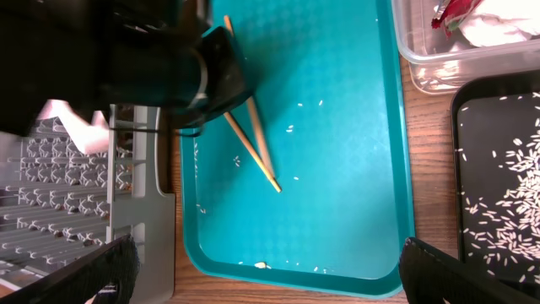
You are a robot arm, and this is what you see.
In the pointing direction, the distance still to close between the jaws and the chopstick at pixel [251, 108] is 29 centimetres.
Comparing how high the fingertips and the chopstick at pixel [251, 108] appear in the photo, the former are lower.
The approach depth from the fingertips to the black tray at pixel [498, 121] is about 17 centimetres.
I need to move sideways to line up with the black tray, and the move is 21 centimetres to the right.
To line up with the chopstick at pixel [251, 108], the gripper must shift left.
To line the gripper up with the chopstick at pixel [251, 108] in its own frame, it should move 2 centimetres to the left and 3 centimetres down.
